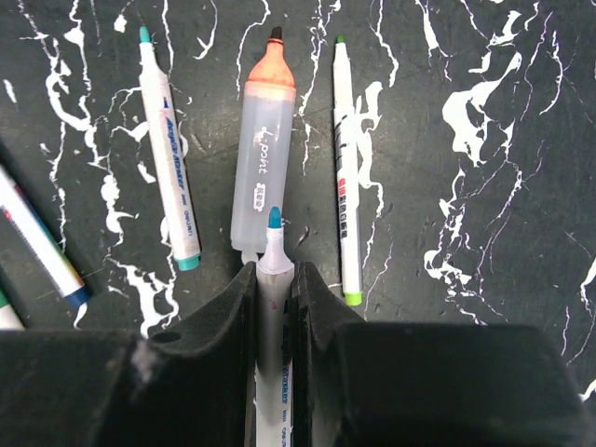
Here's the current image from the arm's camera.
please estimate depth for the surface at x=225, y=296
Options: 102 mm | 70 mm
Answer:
102 mm
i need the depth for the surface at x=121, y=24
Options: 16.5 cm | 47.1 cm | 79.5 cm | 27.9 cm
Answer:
16.5 cm
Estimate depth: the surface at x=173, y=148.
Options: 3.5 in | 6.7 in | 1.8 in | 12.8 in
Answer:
6.7 in
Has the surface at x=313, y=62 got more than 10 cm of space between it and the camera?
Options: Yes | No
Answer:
Yes
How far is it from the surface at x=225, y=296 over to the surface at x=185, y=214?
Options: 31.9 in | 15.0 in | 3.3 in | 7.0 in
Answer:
3.3 in
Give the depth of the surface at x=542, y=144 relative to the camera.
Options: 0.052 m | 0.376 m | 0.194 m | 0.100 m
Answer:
0.194 m
